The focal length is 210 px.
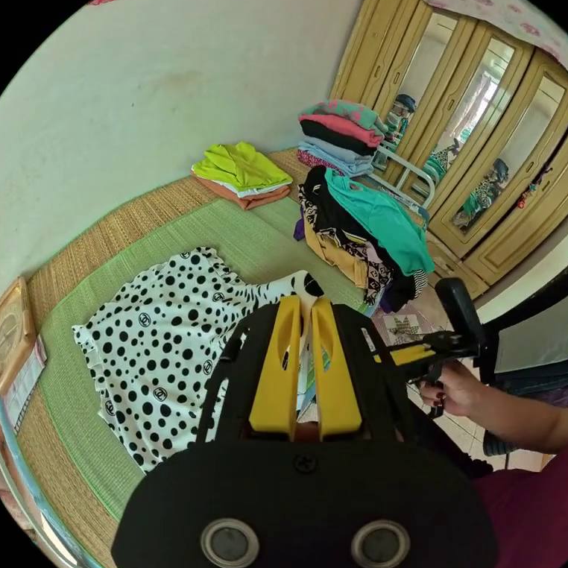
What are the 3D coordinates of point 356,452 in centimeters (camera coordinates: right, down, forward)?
(1.9, 4.6, 4.3)

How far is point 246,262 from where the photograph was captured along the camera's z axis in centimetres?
59.7

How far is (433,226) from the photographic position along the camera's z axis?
1123mm

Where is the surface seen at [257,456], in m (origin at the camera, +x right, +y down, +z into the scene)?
(-0.009, 0.046, 0.045)

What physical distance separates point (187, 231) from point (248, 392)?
2.189ft

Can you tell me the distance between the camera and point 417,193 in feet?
3.71

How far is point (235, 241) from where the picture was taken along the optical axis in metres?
0.64

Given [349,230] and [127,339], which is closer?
[127,339]

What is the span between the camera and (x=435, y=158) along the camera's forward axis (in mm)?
916

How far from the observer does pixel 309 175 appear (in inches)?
28.98

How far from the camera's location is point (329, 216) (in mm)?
638

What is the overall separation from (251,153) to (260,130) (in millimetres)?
290

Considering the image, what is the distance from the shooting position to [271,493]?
1.38 inches

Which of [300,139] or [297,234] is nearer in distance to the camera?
[297,234]

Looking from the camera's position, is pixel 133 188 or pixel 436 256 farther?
pixel 436 256

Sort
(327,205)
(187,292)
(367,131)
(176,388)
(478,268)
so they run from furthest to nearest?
(478,268), (367,131), (327,205), (187,292), (176,388)

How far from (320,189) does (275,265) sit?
1.075 feet

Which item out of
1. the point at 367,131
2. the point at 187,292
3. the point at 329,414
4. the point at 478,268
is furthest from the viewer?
the point at 478,268

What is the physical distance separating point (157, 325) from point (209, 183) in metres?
0.57

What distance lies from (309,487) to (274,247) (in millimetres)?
630

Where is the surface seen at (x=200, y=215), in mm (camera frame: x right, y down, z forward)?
(-290, -239, 679)

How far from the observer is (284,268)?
1.973 ft

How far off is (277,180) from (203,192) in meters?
0.29
